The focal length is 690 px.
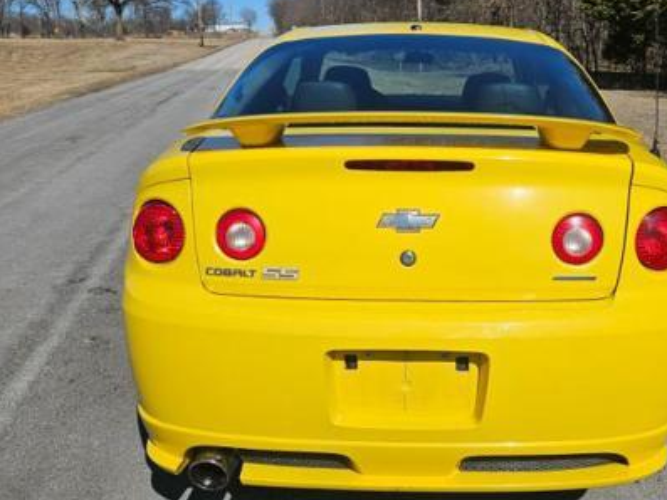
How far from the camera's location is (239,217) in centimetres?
204

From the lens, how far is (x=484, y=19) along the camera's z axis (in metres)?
33.9

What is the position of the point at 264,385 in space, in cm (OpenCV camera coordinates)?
(-19, 39, 201)

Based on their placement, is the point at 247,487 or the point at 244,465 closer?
the point at 244,465

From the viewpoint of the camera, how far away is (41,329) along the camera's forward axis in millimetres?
4079

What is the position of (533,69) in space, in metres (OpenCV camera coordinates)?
(0.91, -0.83, 3.07)

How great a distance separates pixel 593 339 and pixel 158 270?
4.27 feet

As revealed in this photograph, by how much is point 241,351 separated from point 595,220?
3.58 feet

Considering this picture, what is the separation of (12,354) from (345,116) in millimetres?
2480

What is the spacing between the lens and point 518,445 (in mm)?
1990

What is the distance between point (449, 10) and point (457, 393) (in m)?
38.5

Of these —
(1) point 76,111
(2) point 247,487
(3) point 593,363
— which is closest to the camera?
(3) point 593,363

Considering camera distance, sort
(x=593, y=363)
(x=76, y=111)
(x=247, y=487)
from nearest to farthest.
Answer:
(x=593, y=363) → (x=247, y=487) → (x=76, y=111)

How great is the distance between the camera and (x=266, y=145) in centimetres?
213

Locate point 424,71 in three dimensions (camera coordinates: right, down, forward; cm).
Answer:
(47, -93, 353)

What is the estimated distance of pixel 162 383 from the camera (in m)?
2.13

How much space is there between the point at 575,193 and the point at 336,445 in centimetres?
101

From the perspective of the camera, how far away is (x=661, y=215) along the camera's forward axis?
2.00 metres

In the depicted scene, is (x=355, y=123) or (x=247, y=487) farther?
(x=247, y=487)

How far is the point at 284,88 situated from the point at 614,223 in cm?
171

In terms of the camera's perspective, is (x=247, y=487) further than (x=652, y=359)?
Yes

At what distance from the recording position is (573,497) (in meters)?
2.48

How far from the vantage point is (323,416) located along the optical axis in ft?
6.61
